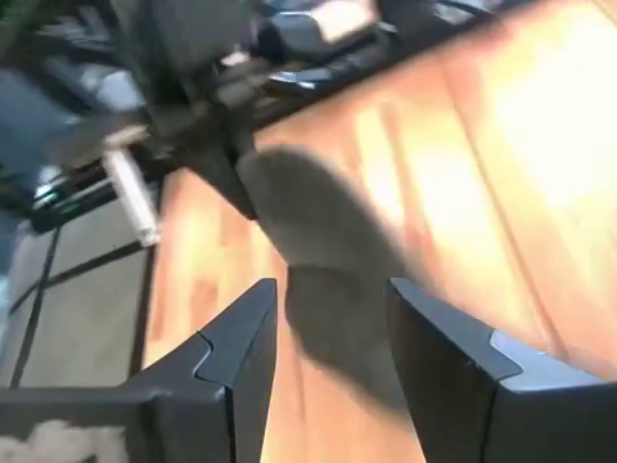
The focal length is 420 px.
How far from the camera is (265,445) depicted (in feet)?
1.098

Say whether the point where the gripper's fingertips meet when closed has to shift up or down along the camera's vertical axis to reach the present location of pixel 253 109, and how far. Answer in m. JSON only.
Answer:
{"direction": "up", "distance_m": 0.095}

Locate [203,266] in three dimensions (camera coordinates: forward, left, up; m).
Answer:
(0.463, 0.117, -0.039)

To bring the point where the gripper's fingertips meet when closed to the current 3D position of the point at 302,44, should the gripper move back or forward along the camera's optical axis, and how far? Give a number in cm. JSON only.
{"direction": "forward", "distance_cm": 15.9}

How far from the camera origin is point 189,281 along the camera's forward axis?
0.463 metres

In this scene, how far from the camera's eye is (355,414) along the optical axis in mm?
314

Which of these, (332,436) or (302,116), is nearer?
(332,436)

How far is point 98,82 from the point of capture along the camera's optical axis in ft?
1.502

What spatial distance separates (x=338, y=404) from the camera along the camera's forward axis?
1.060 feet

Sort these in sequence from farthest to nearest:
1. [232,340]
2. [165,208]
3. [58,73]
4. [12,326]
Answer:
[12,326] → [165,208] → [58,73] → [232,340]

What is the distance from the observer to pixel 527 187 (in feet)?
1.092

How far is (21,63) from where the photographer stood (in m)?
0.412

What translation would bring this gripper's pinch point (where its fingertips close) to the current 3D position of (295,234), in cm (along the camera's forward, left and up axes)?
(15.4, 1.7, 1.7)

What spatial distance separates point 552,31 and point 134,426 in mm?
474

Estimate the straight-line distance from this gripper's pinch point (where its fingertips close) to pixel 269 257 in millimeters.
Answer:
319

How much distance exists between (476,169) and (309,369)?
22.2cm

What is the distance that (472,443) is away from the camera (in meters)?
0.066

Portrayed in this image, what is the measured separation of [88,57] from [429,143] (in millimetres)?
357

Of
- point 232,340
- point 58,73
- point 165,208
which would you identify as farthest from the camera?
point 165,208

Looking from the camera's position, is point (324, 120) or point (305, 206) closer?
point (305, 206)

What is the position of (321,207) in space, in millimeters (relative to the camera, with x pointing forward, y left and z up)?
(250, -8, 14)

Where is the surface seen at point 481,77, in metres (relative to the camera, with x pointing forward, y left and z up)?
(0.404, -0.166, 0.148)

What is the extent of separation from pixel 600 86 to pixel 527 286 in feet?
0.599

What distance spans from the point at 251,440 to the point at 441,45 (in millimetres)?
468

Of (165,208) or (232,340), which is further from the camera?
(165,208)

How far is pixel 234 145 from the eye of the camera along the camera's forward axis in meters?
0.263

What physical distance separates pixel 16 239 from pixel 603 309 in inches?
112.81
